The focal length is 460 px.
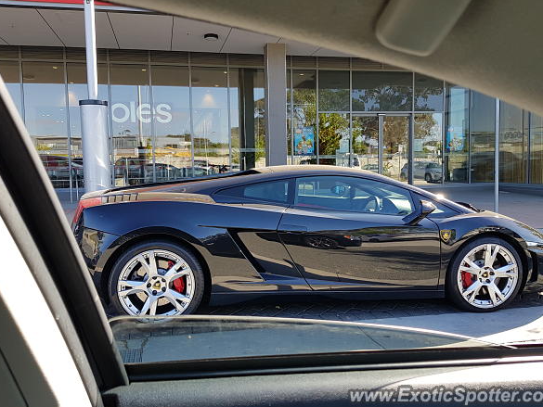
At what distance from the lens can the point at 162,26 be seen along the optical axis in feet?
37.8

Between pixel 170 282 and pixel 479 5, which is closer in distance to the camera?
pixel 479 5

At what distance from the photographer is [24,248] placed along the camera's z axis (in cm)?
121

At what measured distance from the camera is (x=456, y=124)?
18.4 meters

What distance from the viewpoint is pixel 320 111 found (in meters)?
16.8

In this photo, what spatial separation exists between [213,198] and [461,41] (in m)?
3.72

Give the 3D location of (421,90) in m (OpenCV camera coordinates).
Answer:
(5.77, -4.34, 17.46)

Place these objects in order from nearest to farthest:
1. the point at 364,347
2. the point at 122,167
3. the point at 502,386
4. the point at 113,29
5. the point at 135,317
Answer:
the point at 502,386 → the point at 364,347 → the point at 135,317 → the point at 113,29 → the point at 122,167

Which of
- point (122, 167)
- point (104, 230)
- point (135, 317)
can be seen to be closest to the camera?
point (135, 317)

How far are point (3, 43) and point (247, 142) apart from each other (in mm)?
8170

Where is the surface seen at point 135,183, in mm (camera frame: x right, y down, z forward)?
(-4648, -696, 15638)

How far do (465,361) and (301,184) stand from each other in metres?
2.95

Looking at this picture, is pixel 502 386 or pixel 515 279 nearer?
pixel 502 386

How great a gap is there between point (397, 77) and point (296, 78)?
12.6 feet

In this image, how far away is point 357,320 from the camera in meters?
4.34

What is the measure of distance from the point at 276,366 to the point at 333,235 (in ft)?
8.42

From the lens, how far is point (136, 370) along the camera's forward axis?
1.76 metres

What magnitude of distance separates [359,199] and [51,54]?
46.2ft

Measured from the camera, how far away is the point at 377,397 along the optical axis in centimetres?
162

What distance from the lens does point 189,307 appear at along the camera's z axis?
4.24m

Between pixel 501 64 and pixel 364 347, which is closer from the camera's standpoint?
pixel 501 64

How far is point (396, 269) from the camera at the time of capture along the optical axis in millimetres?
4375

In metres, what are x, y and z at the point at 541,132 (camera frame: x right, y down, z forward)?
(9.73, -2.57, 16.37)
